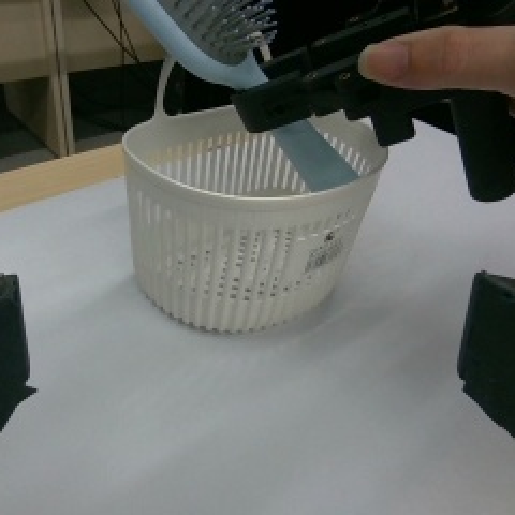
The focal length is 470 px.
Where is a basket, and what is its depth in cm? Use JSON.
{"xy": [241, 241], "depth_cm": 23.5}
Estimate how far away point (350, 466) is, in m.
0.228
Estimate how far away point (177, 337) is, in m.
0.283
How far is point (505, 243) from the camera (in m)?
0.392
